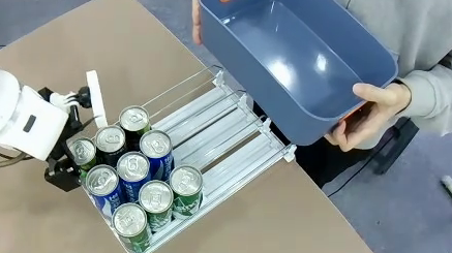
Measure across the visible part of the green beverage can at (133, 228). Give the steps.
Actual span ≈ 4.6 cm
Edge pixels: (119, 236), (147, 222)
Apparent span = sqrt((147 - 119)^2 + (236 - 222)^2) = 31 px
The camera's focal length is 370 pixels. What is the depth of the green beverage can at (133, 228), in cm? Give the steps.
Distance = focal length * actual span / apparent span = 370 * 4.6 / 31 = 54.9 cm
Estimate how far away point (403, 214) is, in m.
1.632
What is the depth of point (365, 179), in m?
1.696
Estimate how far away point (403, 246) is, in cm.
157.3
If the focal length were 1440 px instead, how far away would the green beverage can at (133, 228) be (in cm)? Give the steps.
Distance = focal length * actual span / apparent span = 1440 * 4.6 / 31 = 213.7 cm
